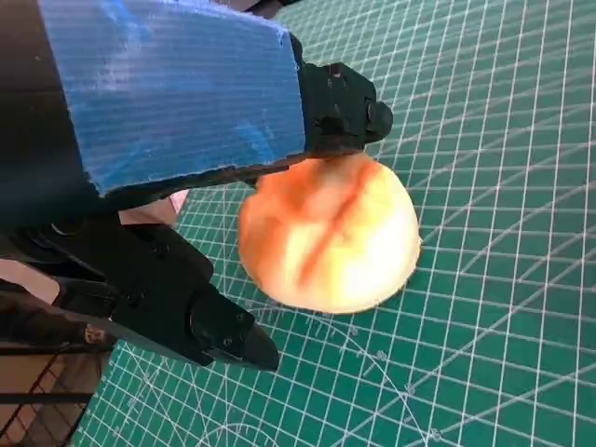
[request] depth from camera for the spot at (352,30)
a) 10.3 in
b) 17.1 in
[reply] a
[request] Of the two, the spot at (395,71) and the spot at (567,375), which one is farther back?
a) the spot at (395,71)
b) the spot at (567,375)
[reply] a
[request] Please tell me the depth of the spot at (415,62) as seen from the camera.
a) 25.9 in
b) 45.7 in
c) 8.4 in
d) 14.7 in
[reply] c
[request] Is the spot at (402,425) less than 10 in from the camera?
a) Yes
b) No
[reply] a
